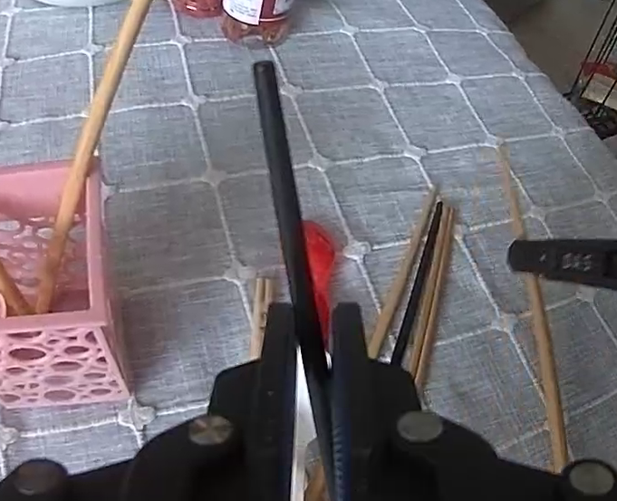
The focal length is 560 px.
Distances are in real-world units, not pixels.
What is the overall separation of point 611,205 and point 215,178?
300 mm

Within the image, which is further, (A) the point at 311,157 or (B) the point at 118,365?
(A) the point at 311,157

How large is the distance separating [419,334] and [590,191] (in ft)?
0.671

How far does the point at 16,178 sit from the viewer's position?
0.207m

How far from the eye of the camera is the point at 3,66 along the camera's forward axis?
1.180ft

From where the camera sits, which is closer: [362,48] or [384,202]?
[384,202]

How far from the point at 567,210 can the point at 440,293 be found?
136 millimetres

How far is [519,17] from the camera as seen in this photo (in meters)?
1.082

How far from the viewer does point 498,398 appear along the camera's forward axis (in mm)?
293

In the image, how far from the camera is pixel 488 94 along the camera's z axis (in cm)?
43.6

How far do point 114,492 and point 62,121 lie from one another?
328 mm

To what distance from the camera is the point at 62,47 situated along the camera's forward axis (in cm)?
38.1

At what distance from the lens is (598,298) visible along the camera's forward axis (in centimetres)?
34.1

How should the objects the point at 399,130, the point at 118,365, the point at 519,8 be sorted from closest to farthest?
1. the point at 118,365
2. the point at 399,130
3. the point at 519,8

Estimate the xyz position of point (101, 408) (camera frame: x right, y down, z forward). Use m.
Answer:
(-0.102, 0.080, 0.256)

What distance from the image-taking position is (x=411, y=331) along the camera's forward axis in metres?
0.309

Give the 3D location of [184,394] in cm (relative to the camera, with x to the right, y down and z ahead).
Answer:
(-6.2, 7.3, 26.9)

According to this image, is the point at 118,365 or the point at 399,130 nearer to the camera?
the point at 118,365

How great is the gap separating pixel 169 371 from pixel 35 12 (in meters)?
0.329

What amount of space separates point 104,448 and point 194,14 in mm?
346

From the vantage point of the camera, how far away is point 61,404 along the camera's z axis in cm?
25.1

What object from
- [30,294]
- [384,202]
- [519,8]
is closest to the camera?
[30,294]

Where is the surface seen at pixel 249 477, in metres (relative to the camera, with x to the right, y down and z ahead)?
(-0.008, 0.033, 0.075)
